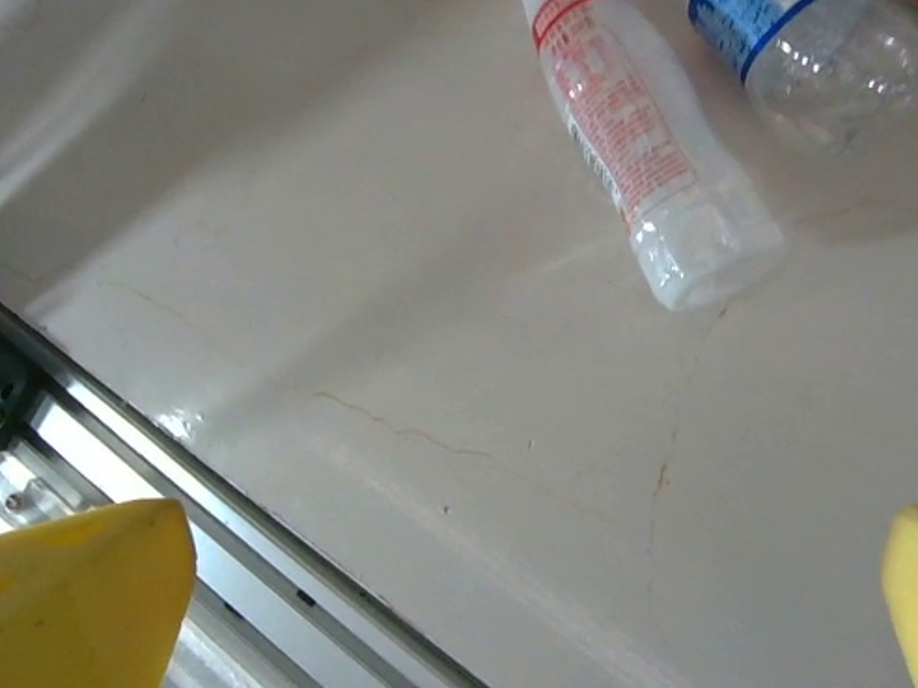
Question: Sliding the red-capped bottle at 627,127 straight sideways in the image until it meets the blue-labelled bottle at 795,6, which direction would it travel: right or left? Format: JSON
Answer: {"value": "right"}

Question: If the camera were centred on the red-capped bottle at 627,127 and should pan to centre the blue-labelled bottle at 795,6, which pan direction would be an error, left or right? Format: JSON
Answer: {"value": "left"}

